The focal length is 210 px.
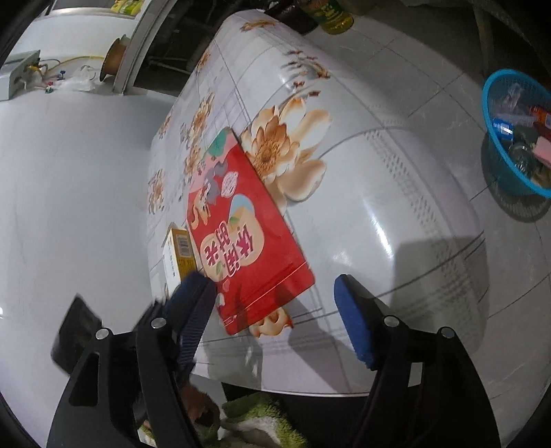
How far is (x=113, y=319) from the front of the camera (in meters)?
0.387

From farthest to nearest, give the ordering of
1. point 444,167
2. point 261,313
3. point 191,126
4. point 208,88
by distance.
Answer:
point 191,126, point 208,88, point 261,313, point 444,167

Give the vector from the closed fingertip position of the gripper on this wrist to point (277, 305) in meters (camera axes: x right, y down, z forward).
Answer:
(0.003, 0.025, 0.030)

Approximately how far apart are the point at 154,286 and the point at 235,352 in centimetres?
36.6

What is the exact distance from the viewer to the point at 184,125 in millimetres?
405

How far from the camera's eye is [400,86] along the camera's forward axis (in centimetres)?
47.2

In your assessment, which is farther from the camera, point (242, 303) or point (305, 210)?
point (242, 303)

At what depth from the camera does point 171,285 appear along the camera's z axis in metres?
0.277

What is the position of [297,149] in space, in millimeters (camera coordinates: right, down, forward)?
(19, -60, 152)

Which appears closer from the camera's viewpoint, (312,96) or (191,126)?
(312,96)

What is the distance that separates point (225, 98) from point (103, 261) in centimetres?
51.8

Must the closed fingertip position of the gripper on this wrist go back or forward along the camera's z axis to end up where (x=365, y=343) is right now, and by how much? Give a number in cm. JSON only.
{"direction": "back", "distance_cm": 6.3}

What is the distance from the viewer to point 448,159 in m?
0.393

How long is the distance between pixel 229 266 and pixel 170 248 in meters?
0.137

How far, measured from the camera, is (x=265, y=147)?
181mm

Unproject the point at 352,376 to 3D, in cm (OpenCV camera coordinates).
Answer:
(5.1, 9.6, 10.5)

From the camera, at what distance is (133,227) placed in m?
0.550

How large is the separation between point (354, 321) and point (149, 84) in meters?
1.366

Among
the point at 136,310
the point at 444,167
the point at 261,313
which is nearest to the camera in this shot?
the point at 444,167

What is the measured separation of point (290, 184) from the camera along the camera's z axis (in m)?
0.156

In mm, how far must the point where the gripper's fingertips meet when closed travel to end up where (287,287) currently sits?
26

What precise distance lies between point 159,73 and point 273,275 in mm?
1488

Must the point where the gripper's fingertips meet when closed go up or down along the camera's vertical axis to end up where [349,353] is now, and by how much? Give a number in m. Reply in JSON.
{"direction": "down", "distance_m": 0.042}

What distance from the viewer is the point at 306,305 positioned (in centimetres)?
13.8

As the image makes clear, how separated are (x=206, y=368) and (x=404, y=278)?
12.02 inches

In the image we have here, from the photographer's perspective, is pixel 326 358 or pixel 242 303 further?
pixel 242 303

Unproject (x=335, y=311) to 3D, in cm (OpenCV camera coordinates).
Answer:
(3.9, 5.2, 12.0)
